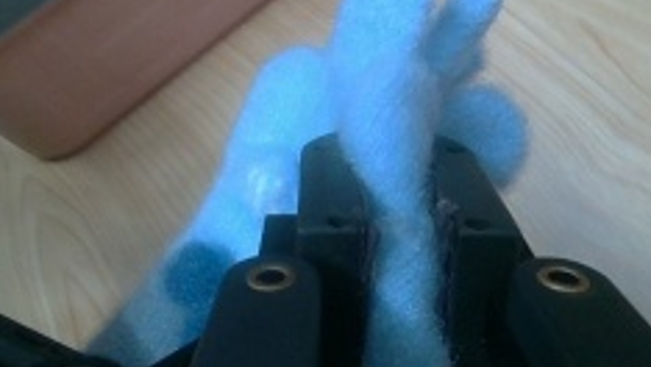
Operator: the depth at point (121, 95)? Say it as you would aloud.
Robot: Twenty-eight centimetres
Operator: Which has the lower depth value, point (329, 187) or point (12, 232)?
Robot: Point (329, 187)
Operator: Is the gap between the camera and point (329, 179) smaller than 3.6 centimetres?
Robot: No
